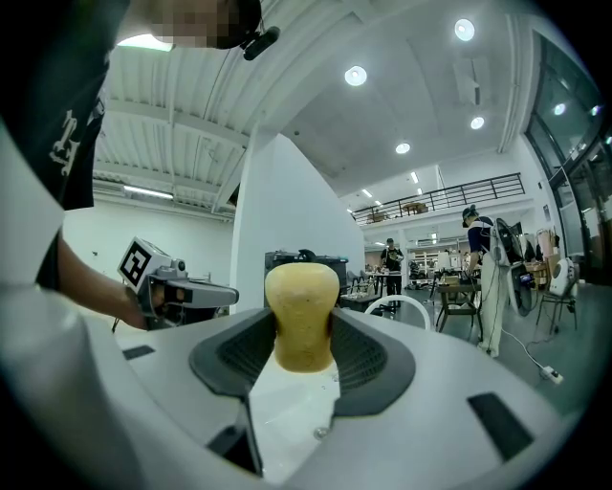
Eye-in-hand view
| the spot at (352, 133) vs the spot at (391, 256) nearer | the spot at (391, 256) |
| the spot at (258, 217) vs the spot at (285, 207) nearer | the spot at (258, 217) |
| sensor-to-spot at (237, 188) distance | 2.9 m |
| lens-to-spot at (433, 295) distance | 3.1 m |
